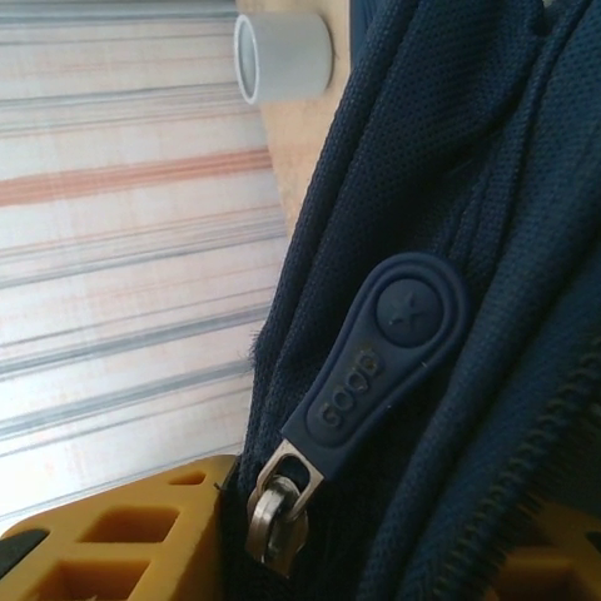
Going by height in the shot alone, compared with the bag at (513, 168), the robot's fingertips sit lower.
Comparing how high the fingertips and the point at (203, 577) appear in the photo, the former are higher.
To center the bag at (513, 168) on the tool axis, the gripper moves 1.0in to the right and 2.4in up.
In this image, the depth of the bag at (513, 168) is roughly 2.5in.
